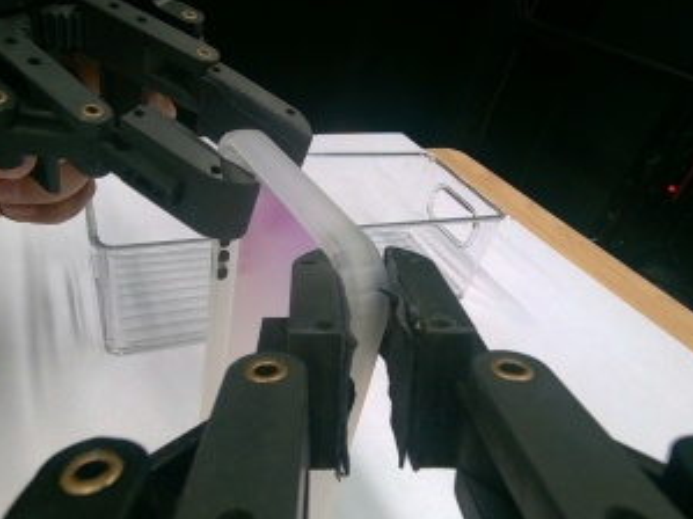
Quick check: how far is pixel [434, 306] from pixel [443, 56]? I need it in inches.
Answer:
Roughly 52.1 in.
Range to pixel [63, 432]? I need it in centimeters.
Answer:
Roughly 22.5 cm.
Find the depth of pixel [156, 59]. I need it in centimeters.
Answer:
Pixel [156, 59] sits about 17.0 cm away.
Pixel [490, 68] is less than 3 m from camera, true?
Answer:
yes
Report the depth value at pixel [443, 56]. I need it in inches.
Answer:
Roughly 50.3 in from the viewpoint.
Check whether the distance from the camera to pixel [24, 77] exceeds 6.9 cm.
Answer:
yes
